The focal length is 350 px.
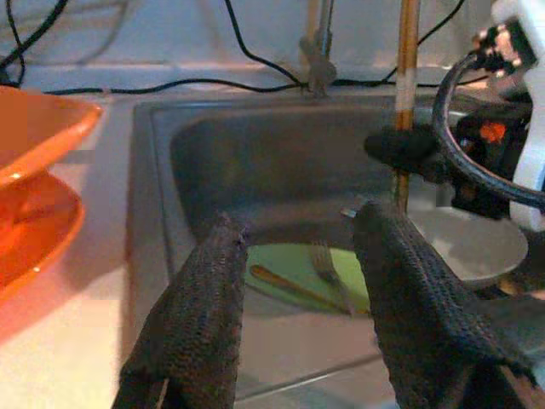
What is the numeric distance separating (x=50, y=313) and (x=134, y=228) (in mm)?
70

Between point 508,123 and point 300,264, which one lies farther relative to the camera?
point 300,264

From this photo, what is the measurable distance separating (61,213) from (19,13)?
1.088 feet

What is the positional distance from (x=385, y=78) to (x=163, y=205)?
0.498 m

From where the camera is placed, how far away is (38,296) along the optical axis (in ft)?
0.553

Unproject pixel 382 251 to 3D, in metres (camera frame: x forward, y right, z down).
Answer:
(0.081, 0.025, 0.011)

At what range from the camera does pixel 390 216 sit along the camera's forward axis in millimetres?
88

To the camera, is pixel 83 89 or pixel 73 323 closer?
pixel 73 323

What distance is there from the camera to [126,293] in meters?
0.173

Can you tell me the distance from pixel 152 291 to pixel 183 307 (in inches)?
4.73

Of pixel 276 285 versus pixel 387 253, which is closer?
pixel 387 253

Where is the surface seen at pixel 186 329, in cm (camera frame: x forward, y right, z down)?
(6.1, -1.6, 2.2)

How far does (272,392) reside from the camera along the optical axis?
130mm

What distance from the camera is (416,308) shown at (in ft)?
0.211

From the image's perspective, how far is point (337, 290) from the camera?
0.418 metres

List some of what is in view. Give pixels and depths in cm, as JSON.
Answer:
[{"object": "fork", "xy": [328, 268], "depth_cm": 45.2}, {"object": "white dish", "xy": [477, 243], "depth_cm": 46.6}, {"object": "green plate", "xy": [298, 268], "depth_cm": 44.6}]

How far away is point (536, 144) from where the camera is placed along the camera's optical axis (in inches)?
6.10

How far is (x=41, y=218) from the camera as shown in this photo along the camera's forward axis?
195 mm
